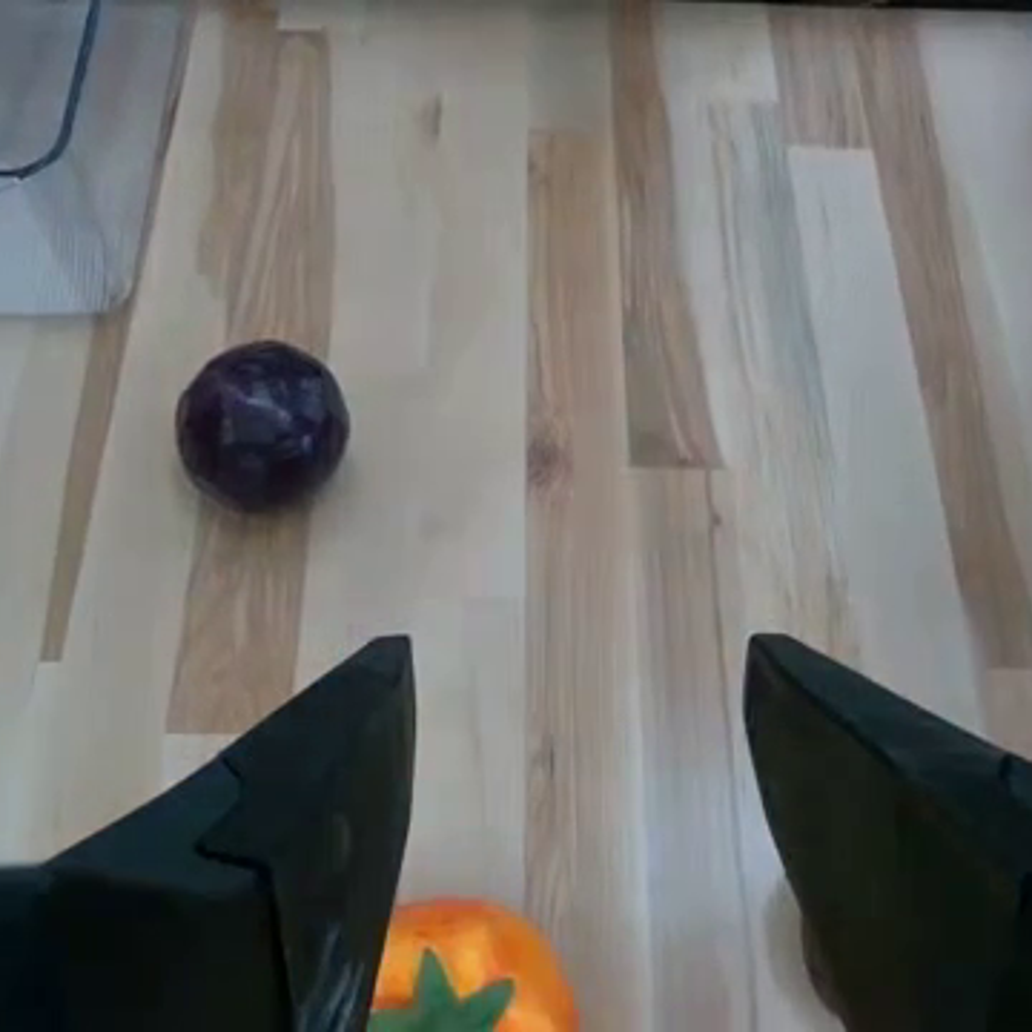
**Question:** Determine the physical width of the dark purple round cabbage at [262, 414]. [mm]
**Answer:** 63 millimeters

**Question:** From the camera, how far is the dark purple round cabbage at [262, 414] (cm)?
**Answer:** Approximately 33.8 centimeters.

